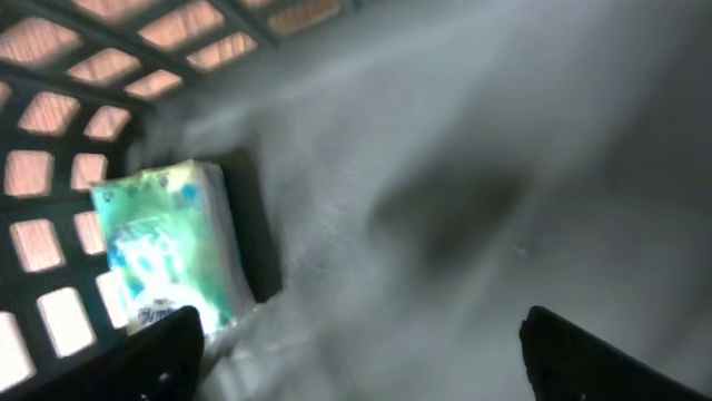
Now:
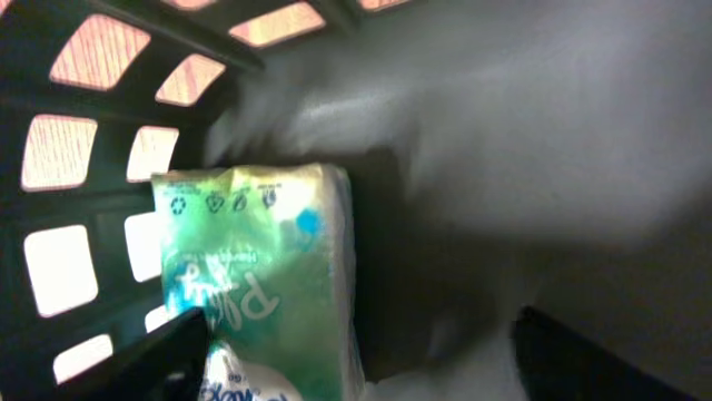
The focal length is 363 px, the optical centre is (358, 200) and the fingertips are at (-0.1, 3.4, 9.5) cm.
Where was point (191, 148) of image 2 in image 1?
[117, 165]
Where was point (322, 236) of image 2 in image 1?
[198, 199]
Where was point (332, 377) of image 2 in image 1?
[220, 284]
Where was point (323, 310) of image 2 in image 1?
[207, 242]
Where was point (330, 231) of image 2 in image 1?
[204, 195]
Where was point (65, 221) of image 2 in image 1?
[35, 216]
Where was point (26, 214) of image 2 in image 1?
[9, 212]
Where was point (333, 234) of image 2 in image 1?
[206, 197]
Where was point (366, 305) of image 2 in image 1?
[249, 249]
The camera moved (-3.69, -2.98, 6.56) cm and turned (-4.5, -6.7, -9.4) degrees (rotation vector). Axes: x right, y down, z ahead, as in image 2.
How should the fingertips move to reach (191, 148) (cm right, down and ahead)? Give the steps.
Match in image 1: (117, 165)
Lens distortion: small
Without the rotation = (117, 165) rotated by (4.5, 6.7, 9.4) degrees = (181, 106)
Parallax in y = 106 - 148 = -42 px
Pixels from centre = 106 - 200 = -94 px
Depth = (focal length * move down - pixels from centre * move ahead) / parallax = (363 * (-2.98) - (-94) * 6.56) / (-42) = (-1081.74 - (-616.64)) / (-42) = -465.1 / (-42) = 11.1 cm
Right of the camera = (x - centre x) * depth / focal length = (191 - 358) * 11.1 / 363 = -5.1 cm
Down from the camera = (y - centre y) * depth / focal length = (148 - 200) * 11.1 / 363 = -1.6 cm
From the fingertips = (right, down, depth) - fingertips = (-5.1, -1.6, 11.1) - (-0.1, 3.4, 9.5) = (-5.0, -5.0, 1.6) cm
Between the fingers? no
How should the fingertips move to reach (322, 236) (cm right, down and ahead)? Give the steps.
Match in image 1: (198, 199)
Lens distortion: small
Without the rotation = (198, 199) rotated by (4.5, 6.7, 9.4) degrees = (250, 149)
Parallax in y = 149 - 236 = -87 px
Pixels from centre = 149 - 200 = -51 px
Depth = (focal length * move down - pixels from centre * move ahead) / parallax = (363 * (-2.98) - (-51) * 6.56) / (-87) = (-1081.74 - (-334.56)) / (-87) = -747.18 / (-87) = 8.6 cm
Right of the camera = (x - centre x) * depth / focal length = (322 - 358) * 8.6 / 363 = -0.9 cm
Down from the camera = (y - centre y) * depth / focal length = (236 - 200) * 8.6 / 363 = 0.9 cm
From the fingertips = (right, down, depth) - fingertips = (-0.9, 0.9, 8.6) - (-0.1, 3.4, 9.5) = (-0.8, -2.5, -0.9) cm
Between the fingers? no
